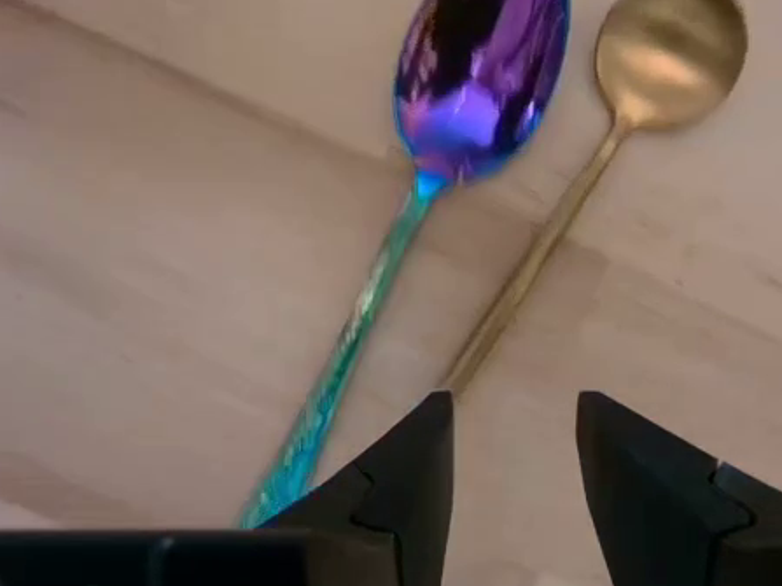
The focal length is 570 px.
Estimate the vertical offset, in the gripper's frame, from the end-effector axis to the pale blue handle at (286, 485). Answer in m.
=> Down: 0.048 m.
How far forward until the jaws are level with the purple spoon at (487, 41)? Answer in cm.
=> 5.8 cm.
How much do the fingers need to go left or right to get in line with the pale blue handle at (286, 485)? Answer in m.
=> Left: 0.064 m.
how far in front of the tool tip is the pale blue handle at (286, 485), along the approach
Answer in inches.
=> 1.6 in.
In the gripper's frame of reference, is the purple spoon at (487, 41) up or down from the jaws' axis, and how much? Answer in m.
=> Up: 0.069 m.
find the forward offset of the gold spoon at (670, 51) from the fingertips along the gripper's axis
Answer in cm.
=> 6.8 cm.
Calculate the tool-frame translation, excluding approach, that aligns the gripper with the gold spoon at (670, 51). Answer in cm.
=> Right: 4.2 cm, up: 6.8 cm.
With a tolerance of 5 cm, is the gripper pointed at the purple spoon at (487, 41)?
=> No.
